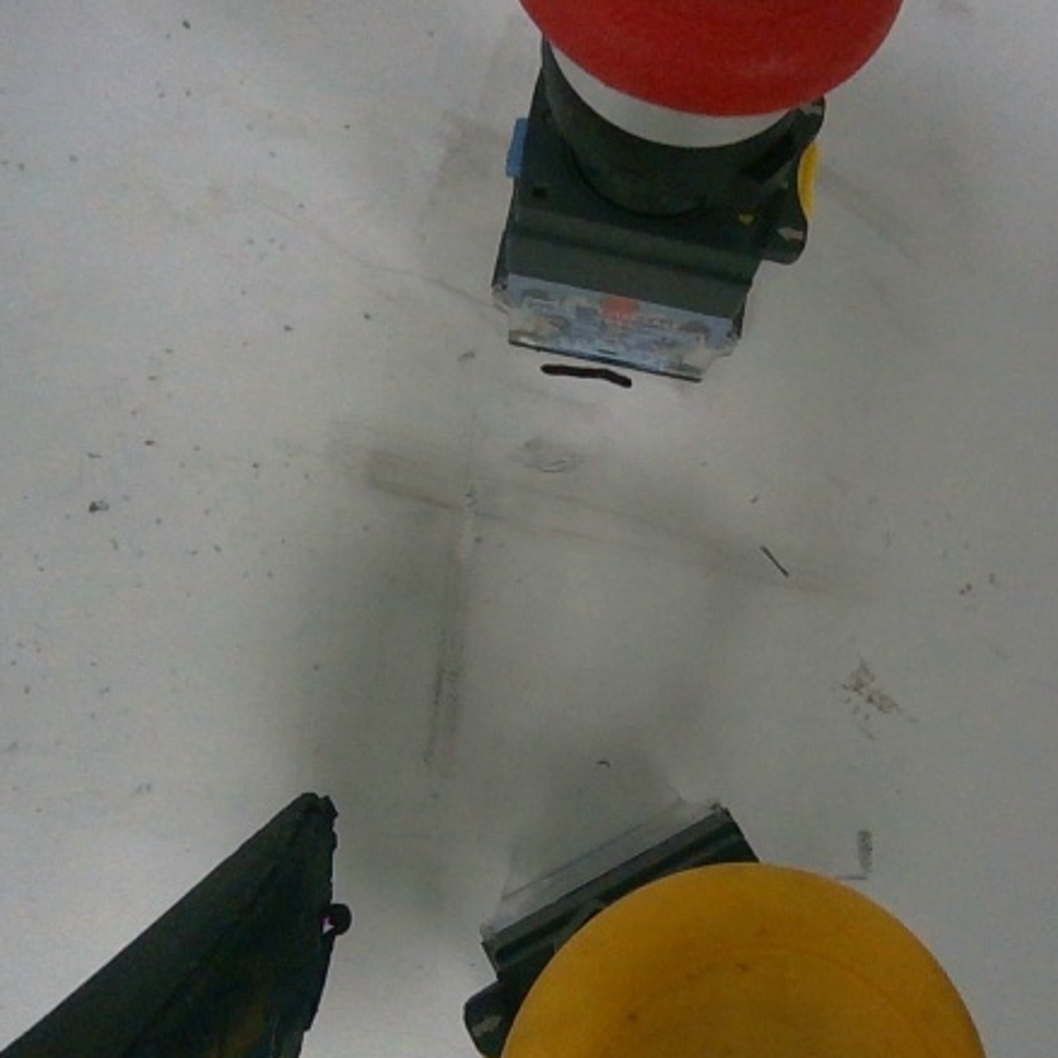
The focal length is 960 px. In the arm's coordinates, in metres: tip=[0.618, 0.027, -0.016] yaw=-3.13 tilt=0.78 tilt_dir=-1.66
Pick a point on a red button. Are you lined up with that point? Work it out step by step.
Red button: at (671, 157)
Going straight down, the gripper lands at: (628, 805)
Error right in the image ≈ -0.004 m
Error up in the image ≈ 0.065 m
Image right, in the arm's axes = (cos(yaw), sin(yaw)) = (cos(-3.13), sin(-3.13)) = (-1.000, -0.012)
Image up, in the arm's axes = (-sin(yaw), cos(yaw)) = (0.012, -1.000)
Move = error right × image right + error up × image up = -0.004 × (-1.000, -0.012) + 0.065 × (0.012, -1.000) = (0.005, -0.065) m
Goal = tip + move = (0.618, 0.027) + (0.005, -0.065) = (0.623, -0.038) m
Length of the move = √(0.005² + (-0.065)²) = 0.065 m
Lined up (within 0.02 m)? 0.065 ≥ 0.02, so no
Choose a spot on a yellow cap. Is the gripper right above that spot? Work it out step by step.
Yellow cap: at (743, 1018)
Going straight down, the gripper lands at: (628, 805)
Error right in the image ≈ -0.001 m
Error up in the image ≈ -0.017 m
Image right, in the arm's axes = (cos(yaw), sin(yaw)) = (cos(-3.13), sin(-3.13)) = (-1.000, -0.012)
Image up, in the arm's axes = (-sin(yaw), cos(yaw)) = (0.012, -1.000)
Move = error right × image right + error up × image up = -0.001 × (-1.000, -0.012) + (-0.017) × (0.012, -1.000) = (0.001, 0.017) m
Goal = tip + move = (0.618, 0.027) + (0.001, 0.017) = (0.619, 0.044) m
Length of the move = √(0.001² + 0.017²) = 0.017 m
Lined up (within 0.02 m)? 0.017 < 0.02, so yes
